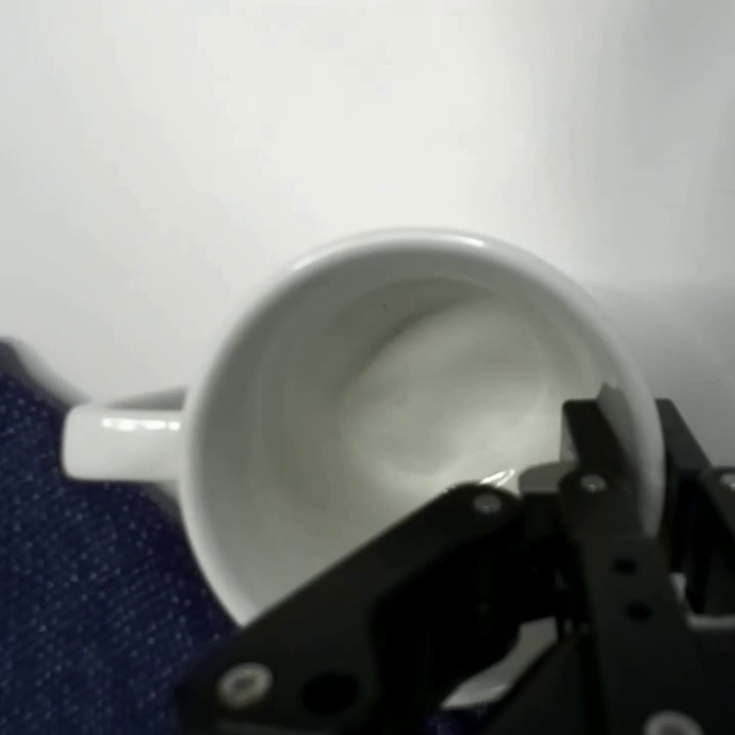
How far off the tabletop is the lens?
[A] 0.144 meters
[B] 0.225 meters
B
